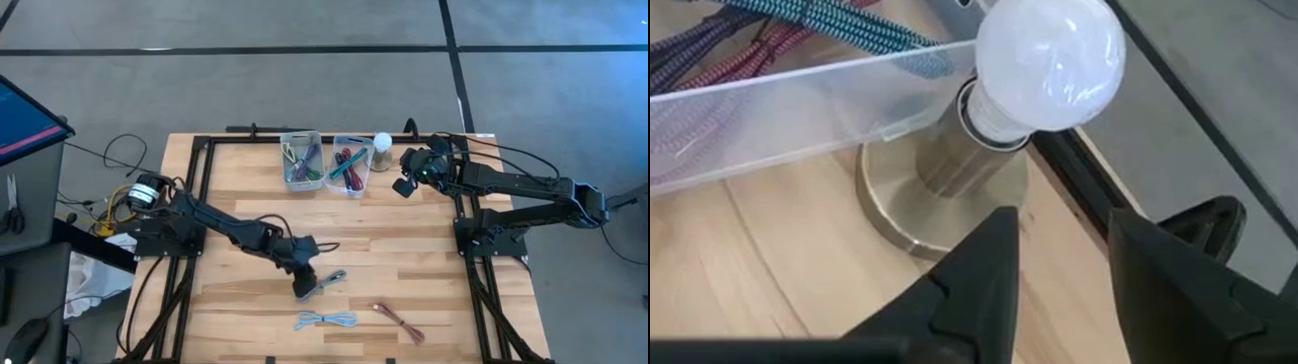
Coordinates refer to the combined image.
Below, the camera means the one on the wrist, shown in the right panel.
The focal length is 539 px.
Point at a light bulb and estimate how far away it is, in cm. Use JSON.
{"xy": [1046, 53], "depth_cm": 19.3}
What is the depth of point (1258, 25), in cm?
241.8
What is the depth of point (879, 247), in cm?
27.4
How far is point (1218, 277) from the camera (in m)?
0.075
